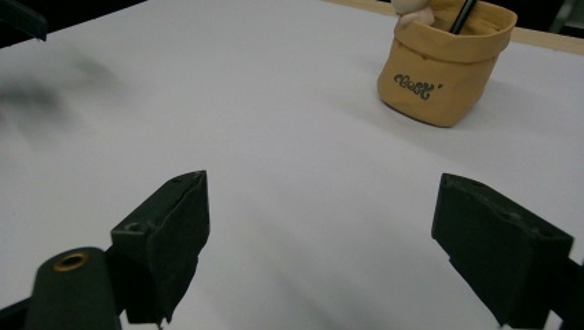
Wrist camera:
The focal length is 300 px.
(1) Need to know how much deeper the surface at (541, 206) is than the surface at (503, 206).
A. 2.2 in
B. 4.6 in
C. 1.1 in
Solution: B
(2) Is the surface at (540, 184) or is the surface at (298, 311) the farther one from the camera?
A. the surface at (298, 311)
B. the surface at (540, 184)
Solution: B
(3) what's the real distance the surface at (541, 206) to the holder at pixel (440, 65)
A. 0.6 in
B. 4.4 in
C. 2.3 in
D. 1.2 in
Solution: B
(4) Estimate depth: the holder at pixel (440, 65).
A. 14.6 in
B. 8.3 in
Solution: B
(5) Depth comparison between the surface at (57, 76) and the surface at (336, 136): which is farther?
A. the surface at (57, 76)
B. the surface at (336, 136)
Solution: A
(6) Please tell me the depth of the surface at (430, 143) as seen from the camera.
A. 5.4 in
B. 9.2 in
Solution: B
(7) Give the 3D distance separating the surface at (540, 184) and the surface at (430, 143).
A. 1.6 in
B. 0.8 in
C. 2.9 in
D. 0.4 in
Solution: C
